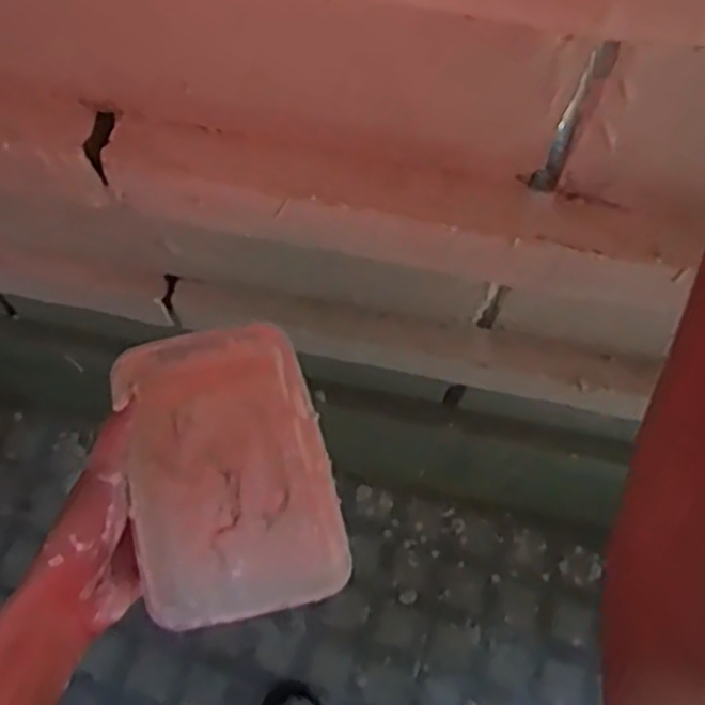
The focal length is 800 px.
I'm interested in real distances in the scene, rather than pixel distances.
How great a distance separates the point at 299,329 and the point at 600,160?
37.6 cm

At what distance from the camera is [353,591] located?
1.537 meters

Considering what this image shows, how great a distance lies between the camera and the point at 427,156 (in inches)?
22.21

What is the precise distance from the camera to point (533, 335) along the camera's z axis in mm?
814

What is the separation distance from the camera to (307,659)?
1.469m

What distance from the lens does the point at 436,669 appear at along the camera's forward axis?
4.920 ft

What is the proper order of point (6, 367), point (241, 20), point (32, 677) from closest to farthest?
1. point (32, 677)
2. point (241, 20)
3. point (6, 367)

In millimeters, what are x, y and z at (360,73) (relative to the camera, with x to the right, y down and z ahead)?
(6, -199, 556)

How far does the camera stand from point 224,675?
1448mm

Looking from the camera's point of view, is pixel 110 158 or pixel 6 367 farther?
pixel 6 367

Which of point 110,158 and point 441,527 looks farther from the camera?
point 441,527

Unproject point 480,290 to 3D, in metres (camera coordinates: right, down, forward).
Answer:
(0.118, -0.059, 0.753)

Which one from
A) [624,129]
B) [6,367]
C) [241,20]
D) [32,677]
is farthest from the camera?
[6,367]

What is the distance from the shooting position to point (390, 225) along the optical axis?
1.935ft

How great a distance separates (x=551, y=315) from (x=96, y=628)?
51.7cm

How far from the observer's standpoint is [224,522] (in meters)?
0.499

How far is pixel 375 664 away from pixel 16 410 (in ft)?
2.707

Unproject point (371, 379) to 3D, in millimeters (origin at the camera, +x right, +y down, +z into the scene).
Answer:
(24, 35, 1100)

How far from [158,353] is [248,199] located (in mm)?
148

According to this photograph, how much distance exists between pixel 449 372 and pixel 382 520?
781 millimetres

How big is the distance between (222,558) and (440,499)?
112.8 cm

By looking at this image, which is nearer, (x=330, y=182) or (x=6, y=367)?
(x=330, y=182)

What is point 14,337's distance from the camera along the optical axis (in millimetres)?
1553
